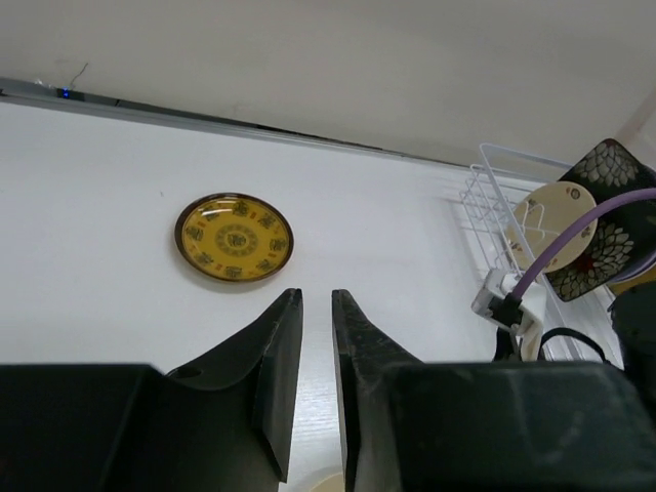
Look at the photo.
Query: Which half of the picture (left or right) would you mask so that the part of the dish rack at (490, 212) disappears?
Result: Right.
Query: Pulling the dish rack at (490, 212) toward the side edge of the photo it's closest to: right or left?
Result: Right.
